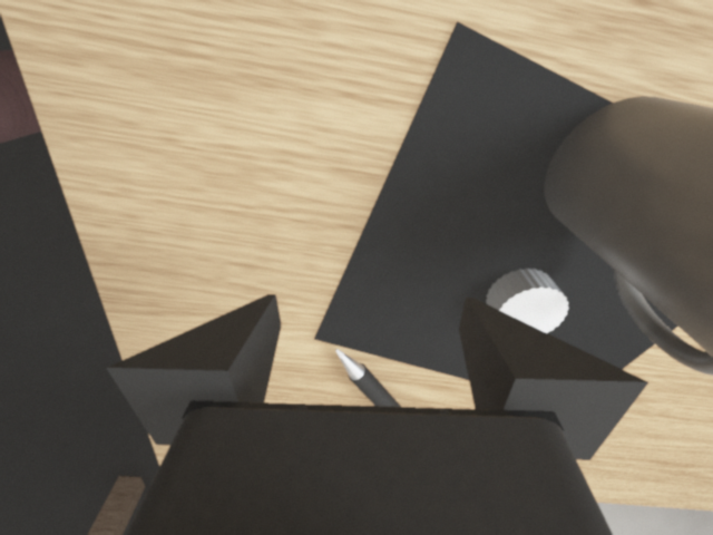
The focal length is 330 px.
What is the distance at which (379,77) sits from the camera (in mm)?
162

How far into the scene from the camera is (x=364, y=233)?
0.209 meters

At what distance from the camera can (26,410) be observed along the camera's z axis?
6.282 ft

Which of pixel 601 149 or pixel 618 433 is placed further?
pixel 618 433

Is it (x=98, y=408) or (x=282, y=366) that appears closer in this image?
(x=282, y=366)

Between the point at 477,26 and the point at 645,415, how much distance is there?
38.4 cm

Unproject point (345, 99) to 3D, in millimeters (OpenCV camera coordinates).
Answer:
(-5, -84, 167)

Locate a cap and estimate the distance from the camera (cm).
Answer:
(529, 299), 21.2 cm

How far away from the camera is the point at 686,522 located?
2.056 ft

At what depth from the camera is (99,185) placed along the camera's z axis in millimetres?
192

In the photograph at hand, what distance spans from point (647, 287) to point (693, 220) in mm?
31

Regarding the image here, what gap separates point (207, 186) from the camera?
0.633 feet

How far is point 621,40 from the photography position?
154 mm

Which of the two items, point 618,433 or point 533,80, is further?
point 618,433

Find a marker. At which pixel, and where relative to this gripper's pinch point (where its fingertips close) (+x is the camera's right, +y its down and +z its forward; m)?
(367, 381), offset (0.004, 0.076, 0.144)

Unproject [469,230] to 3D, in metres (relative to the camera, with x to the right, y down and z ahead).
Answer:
(0.071, -0.023, 0.207)

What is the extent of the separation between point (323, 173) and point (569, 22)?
0.439ft

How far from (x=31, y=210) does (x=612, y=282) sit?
1683 mm

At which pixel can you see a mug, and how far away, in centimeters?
(646,212), 12.3 centimeters

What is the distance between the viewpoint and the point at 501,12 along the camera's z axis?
0.484ft
